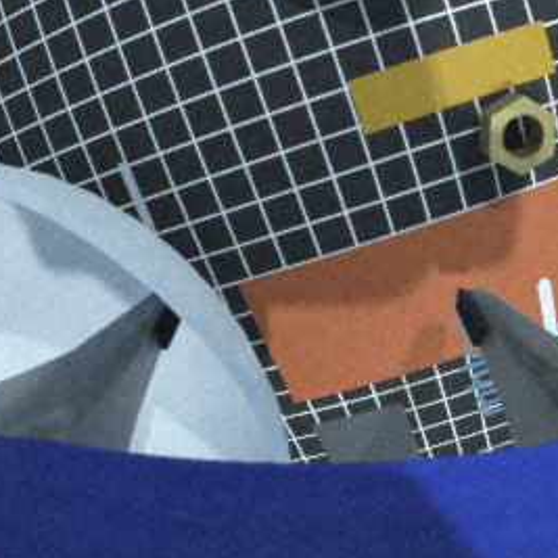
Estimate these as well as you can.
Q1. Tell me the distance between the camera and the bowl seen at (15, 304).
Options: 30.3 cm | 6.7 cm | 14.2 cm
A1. 14.2 cm

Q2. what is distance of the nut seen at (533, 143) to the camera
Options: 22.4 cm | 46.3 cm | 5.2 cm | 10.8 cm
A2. 10.8 cm

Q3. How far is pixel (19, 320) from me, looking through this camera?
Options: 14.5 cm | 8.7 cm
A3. 14.5 cm

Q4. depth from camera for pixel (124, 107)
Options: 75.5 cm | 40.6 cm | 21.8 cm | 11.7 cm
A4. 11.7 cm

